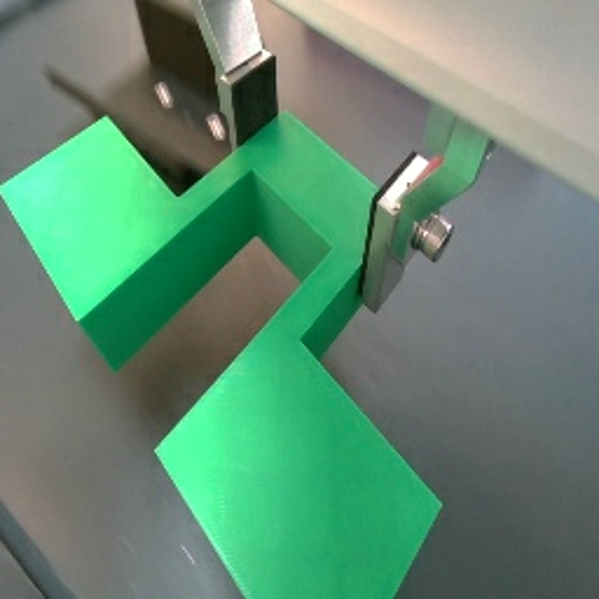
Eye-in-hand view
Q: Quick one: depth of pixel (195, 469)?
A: About 10.0 centimeters from the camera.
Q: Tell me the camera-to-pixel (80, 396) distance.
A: Depth: 18.6 centimeters.
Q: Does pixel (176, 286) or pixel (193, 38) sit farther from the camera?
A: Pixel (193, 38) is the farther one.
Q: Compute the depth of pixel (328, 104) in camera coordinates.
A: Roughly 28.8 centimeters.
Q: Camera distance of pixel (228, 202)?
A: Roughly 15.0 centimeters.
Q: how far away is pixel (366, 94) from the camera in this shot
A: Close to 29.4 centimeters.
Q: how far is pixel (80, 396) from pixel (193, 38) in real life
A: My estimate is 19.2 centimeters.
